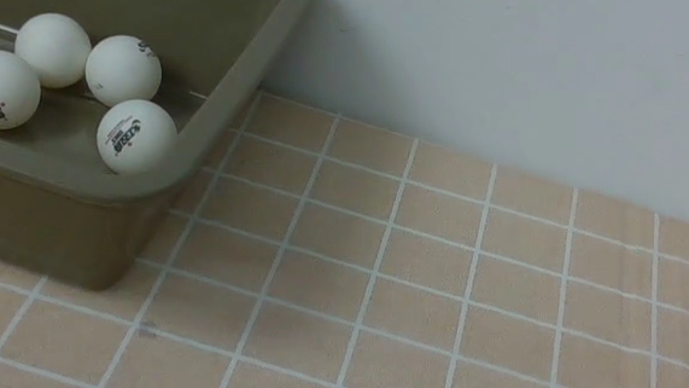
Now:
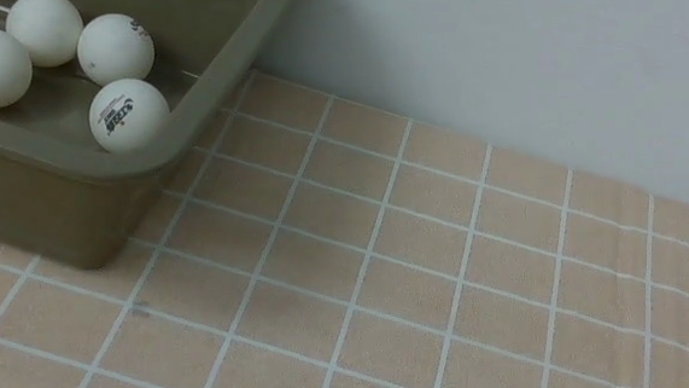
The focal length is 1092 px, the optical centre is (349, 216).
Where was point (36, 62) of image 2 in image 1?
[45, 83]
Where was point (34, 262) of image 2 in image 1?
[41, 283]
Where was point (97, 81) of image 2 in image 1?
[104, 102]
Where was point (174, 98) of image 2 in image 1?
[182, 119]
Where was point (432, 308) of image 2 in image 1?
[438, 328]
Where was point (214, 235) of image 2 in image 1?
[220, 255]
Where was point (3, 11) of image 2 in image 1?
[11, 33]
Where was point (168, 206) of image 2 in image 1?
[175, 226]
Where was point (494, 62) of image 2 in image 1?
[499, 82]
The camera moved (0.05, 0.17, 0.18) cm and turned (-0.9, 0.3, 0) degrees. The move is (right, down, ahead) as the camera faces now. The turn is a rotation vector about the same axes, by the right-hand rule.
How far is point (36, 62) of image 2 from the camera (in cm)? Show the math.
In image 1: (45, 83)
Lens distortion: small
Corrected for the turn = (45, 83) rotated by (0.9, -0.3, 0) degrees = (38, 65)
Parallax in y = 65 - 62 = 3 px, too small to triangulate
Estimated depth ~ 58.7 cm
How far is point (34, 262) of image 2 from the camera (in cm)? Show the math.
In image 1: (41, 283)
Lens distortion: small
Corrected for the turn = (41, 283) rotated by (0.9, -0.3, 0) degrees = (35, 266)
Parallax in y = 266 - 262 = 4 px, too small to triangulate
Estimated depth ~ 49.6 cm
